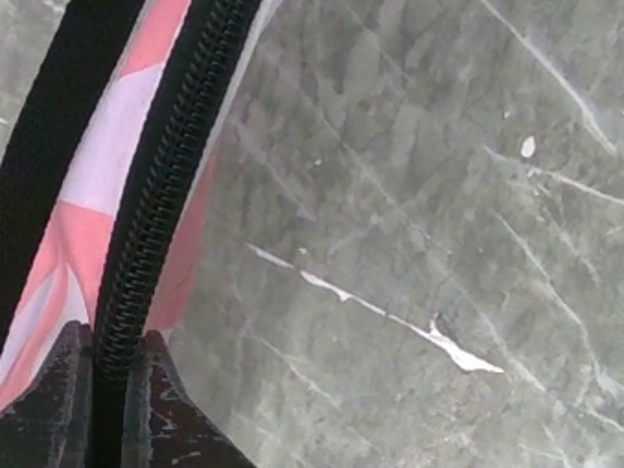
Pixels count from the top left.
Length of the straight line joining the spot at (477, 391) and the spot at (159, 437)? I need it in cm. 27cm.
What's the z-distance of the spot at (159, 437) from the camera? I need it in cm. 9cm.
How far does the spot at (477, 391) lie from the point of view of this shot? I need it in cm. 34cm.
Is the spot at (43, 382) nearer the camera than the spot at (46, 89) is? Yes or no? Yes.
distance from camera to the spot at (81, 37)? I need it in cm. 32cm.
